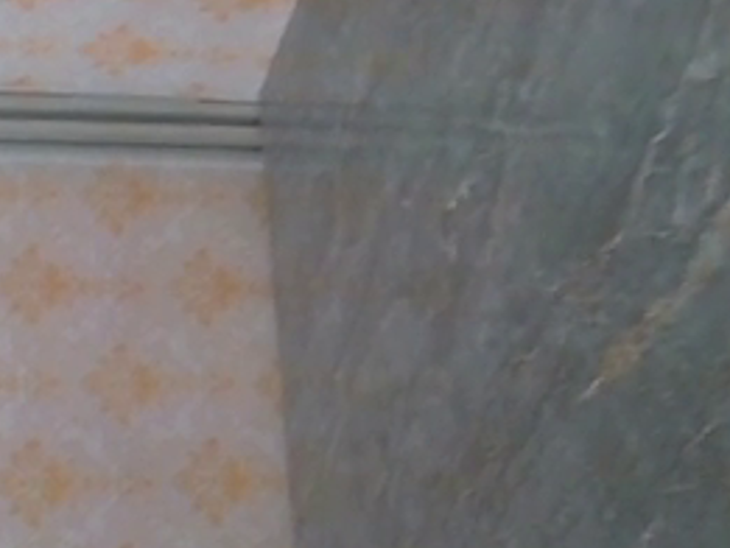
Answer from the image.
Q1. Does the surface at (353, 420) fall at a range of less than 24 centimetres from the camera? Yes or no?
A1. No.

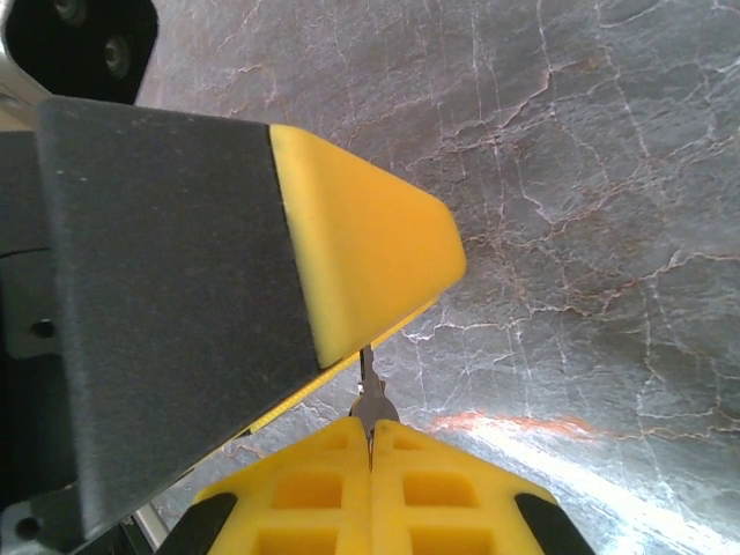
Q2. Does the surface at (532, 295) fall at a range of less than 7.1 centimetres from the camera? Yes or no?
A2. No.

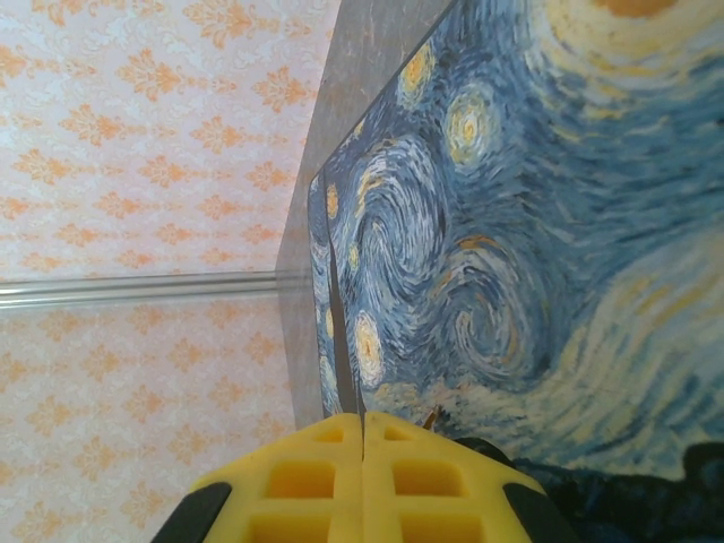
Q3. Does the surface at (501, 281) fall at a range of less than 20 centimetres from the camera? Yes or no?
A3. Yes.

